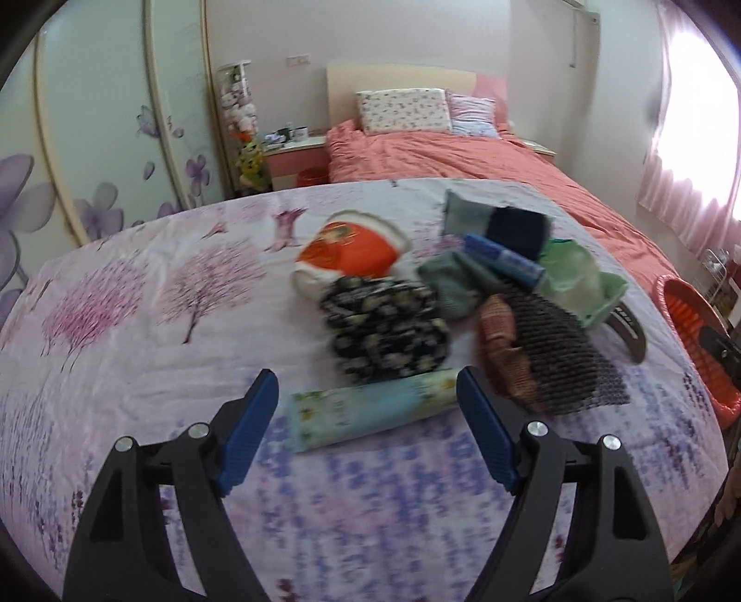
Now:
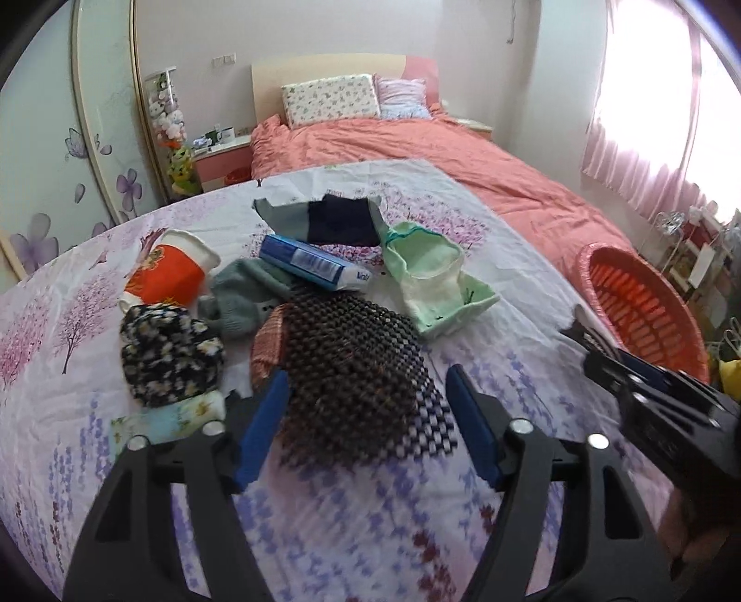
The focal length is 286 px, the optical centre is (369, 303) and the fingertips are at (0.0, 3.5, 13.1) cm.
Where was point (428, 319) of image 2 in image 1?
[581, 316]
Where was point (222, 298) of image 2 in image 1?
[440, 282]
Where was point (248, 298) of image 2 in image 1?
[462, 286]
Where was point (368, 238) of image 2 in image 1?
[527, 247]
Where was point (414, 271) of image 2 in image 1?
[557, 279]
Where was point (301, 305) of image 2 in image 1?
[510, 296]
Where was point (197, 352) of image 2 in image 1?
[435, 329]
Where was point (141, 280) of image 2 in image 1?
[327, 253]
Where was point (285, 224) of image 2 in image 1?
[458, 225]
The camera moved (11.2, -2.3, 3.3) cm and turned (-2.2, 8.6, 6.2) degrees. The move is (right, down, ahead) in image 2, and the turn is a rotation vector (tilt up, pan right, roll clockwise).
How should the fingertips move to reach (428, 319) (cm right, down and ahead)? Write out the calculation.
Match in image 1: (581, 316)
Lens distortion: too large to triangulate
Depth by eye: about 18.8 cm
Right of the camera = (x - centre x) * depth / focal length = (428 - 369) * 18.8 / 286 = 3.9 cm
Down from the camera = (y - centre y) * depth / focal length = (319 - 303) * 18.8 / 286 = 1.1 cm
Offset = (right, down, depth) - fingertips = (3.9, 1.1, 18.8) - (0.0, 3.5, 13.1) = (3.9, -2.4, 5.7) cm
Between the fingers? no
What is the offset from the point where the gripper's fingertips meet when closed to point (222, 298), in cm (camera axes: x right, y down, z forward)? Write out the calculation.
Match in image 1: (440, 282)
Lens distortion: too large to triangulate
Depth by eye: about 16.6 cm
Right of the camera: about -9.3 cm
Down from the camera: about -0.3 cm
Offset = (right, down, depth) - fingertips = (-9.3, -0.3, 16.6) - (0.0, 3.5, 13.1) = (-9.3, -3.8, 3.5) cm
Between the fingers? no
